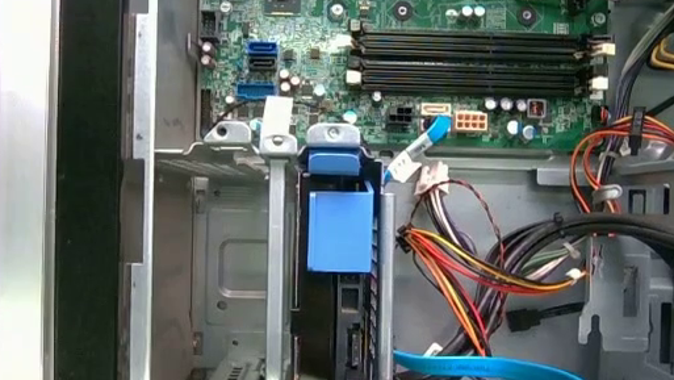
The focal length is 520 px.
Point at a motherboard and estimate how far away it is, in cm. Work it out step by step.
Position in the image: (360, 3)
Opposite edges: (201, 18), (608, 18)
Apparent span = 608 - 201 = 407 px
Real span ~ 24.1 cm
Distance from the camera = focal length * real span / apparent span = 520 * 24.1 / 407 = 30.8 cm
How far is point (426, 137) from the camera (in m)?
0.259
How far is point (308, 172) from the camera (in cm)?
17.1
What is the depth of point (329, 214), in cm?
16.8
